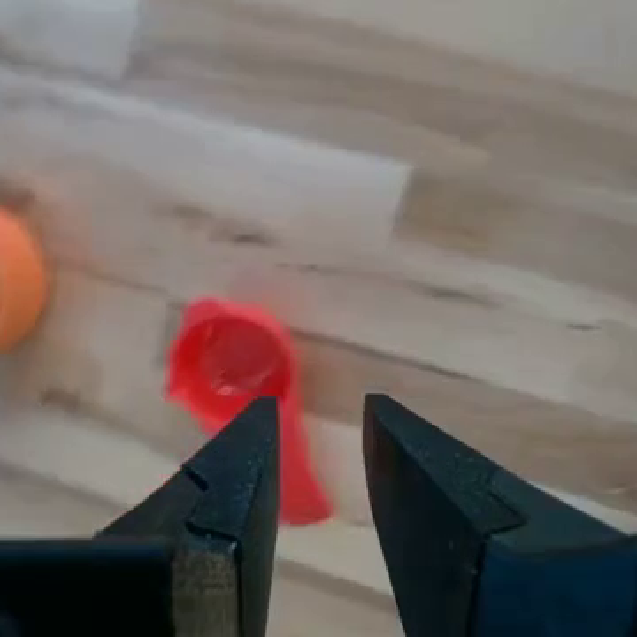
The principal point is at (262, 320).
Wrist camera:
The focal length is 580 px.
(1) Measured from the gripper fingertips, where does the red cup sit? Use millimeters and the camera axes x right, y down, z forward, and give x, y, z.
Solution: (-31, 3, 186)
